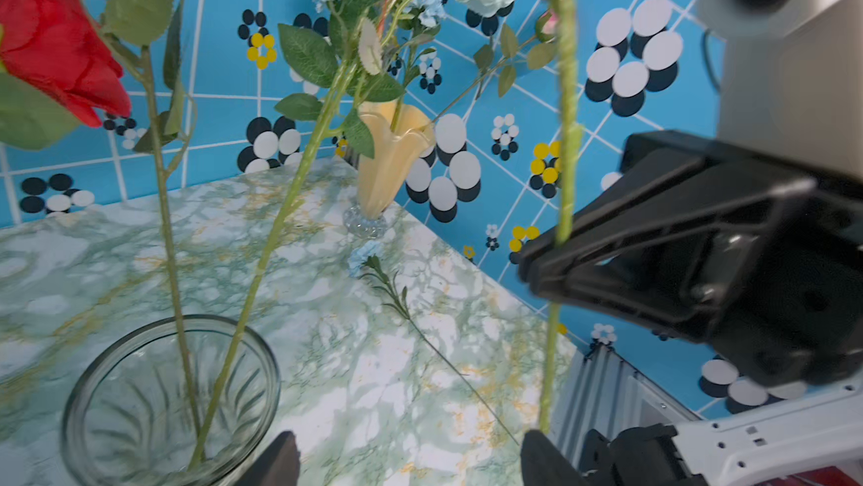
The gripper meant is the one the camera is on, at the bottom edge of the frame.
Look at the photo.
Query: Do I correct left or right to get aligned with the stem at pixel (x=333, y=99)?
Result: left
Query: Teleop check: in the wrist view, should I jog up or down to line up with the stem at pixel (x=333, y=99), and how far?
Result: 3.1 inches up
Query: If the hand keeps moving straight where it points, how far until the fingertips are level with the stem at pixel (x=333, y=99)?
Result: 6.3 inches
